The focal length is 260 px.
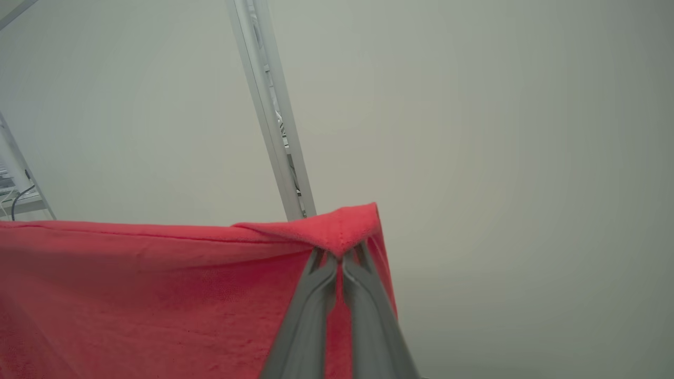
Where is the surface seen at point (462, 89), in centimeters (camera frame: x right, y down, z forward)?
(21.8, -17.5, 45.3)

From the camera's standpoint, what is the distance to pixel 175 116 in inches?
24.77

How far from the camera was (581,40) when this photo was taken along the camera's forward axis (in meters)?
0.38

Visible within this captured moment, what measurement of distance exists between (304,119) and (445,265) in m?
0.44

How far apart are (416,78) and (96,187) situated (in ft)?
3.15

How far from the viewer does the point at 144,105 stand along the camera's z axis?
0.64 m

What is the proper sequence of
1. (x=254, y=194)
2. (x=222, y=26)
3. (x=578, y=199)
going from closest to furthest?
(x=578, y=199)
(x=222, y=26)
(x=254, y=194)

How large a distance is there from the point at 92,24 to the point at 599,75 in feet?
3.47

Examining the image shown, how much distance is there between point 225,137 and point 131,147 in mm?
303

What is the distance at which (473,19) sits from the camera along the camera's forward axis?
41.4cm

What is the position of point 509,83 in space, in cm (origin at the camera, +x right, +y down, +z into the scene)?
(28.7, -17.8, 42.9)

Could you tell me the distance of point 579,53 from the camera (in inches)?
15.24

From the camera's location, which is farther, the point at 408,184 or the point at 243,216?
the point at 243,216

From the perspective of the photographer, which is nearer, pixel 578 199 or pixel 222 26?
pixel 578 199

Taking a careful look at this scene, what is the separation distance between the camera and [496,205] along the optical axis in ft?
1.64

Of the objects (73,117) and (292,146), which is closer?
(292,146)

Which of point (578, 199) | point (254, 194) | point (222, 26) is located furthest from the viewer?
point (254, 194)

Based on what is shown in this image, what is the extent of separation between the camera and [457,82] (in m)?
0.45

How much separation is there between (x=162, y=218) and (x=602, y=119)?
101.7 centimetres

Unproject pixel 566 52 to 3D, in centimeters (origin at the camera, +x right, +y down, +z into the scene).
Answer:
(35.8, -21.4, 39.2)

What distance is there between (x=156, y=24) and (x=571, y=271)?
1.01 metres

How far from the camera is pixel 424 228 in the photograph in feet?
1.84

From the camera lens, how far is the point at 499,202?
0.50 meters
